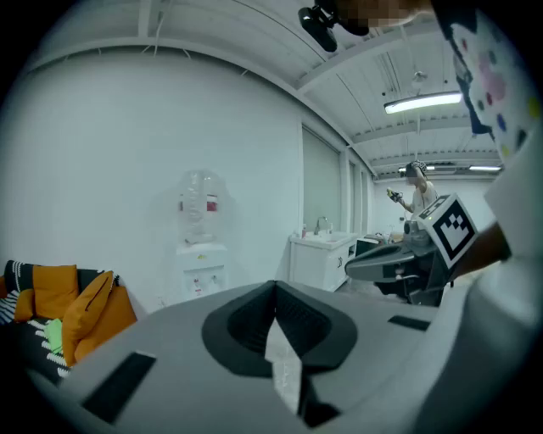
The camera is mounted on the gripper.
I'm trying to figure out if point column 311, row 323 or point column 349, row 229 is closer to the camera. Which?
A. point column 349, row 229
B. point column 311, row 323
B
I'm trying to figure out if point column 159, row 191 or point column 363, row 256 is closer to the camera. Which?
A. point column 159, row 191
B. point column 363, row 256
B
I'm trying to figure out if point column 284, row 267 or point column 328, row 192 is closer to the camera. Which?
A. point column 328, row 192
B. point column 284, row 267
B
Report the depth value at point column 305, row 154.
A. 637 centimeters
B. 188 centimeters
C. 283 centimeters
D. 424 centimeters
B
